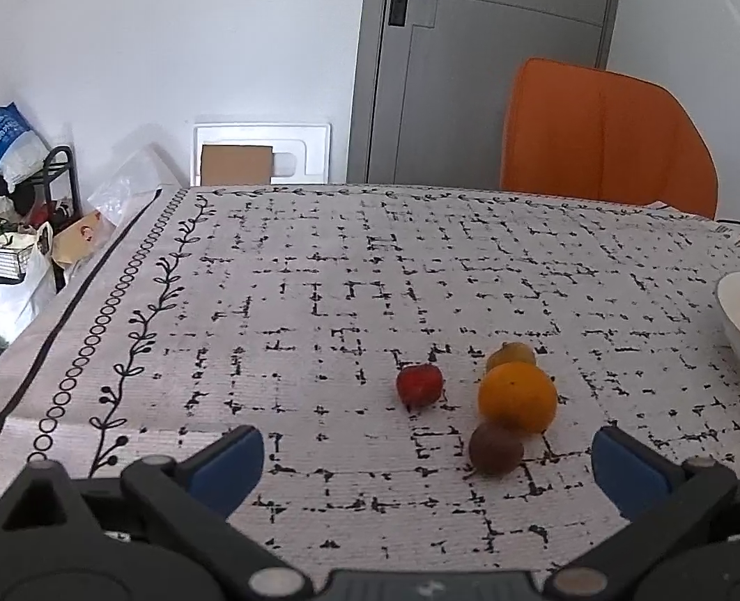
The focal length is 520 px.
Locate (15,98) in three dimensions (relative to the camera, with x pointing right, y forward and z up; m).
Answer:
(-1.306, 1.447, 0.721)

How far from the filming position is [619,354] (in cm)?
31.1

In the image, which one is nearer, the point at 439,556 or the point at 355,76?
the point at 439,556

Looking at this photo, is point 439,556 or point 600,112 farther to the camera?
point 600,112

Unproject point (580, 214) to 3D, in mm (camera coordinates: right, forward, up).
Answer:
(230, 535, 97)

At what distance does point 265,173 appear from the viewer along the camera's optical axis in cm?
166.3

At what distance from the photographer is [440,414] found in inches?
10.18

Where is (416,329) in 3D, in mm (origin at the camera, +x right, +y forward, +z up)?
(28, 314, -18)

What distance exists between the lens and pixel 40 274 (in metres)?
1.346

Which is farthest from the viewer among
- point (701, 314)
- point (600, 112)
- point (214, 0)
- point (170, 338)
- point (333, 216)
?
point (214, 0)

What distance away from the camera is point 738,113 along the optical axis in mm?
1000

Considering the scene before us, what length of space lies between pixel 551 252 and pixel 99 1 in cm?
169.7

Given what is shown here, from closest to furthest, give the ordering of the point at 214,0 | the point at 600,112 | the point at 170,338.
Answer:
the point at 170,338
the point at 600,112
the point at 214,0

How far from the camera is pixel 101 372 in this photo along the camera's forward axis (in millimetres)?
260

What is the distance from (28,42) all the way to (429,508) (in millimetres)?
1957

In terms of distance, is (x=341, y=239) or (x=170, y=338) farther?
(x=341, y=239)

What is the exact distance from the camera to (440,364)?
28.9 cm

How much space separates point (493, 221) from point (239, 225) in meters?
0.239

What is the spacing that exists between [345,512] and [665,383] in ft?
0.708

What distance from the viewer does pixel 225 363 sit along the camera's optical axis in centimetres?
27.5

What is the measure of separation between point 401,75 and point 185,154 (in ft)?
2.548

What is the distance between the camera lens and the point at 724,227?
0.549 meters

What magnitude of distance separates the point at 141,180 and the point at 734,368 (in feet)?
5.177
